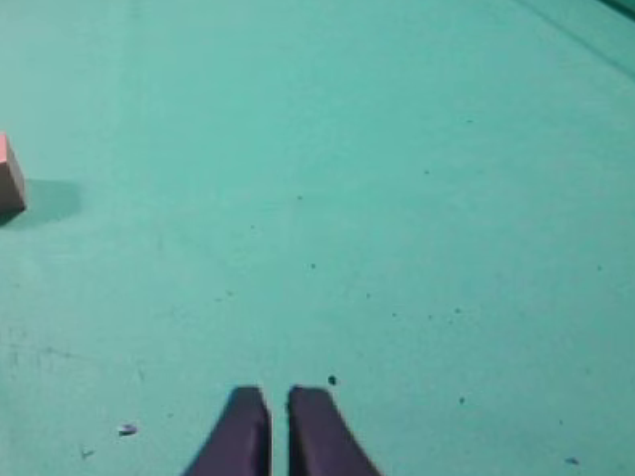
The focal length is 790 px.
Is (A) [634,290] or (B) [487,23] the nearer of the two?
(A) [634,290]

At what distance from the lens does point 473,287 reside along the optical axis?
0.323 m

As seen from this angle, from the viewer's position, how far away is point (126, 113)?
467mm

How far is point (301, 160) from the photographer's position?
0.407 metres

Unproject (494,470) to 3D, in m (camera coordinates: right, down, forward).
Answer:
(0.056, 0.074, 0.259)

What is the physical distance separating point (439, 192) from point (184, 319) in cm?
13.4

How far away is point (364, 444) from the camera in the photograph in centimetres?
27.1

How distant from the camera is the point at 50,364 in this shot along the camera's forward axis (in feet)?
1.036

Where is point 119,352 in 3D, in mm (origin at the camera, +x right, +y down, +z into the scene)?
(-80, 46, 316)

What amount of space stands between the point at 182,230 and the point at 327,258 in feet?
0.245

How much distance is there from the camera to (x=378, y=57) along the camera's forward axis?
1.580ft

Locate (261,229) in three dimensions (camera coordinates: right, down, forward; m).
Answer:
(-0.026, -0.004, 0.367)

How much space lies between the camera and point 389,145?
40.8 cm

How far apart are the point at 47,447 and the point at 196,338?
0.069 meters

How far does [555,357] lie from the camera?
292 millimetres

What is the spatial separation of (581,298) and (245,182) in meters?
0.171

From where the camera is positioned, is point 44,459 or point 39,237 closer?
point 44,459

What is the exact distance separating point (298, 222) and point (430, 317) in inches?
3.37

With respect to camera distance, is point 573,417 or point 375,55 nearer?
point 573,417

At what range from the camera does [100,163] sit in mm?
426

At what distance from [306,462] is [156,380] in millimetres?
221
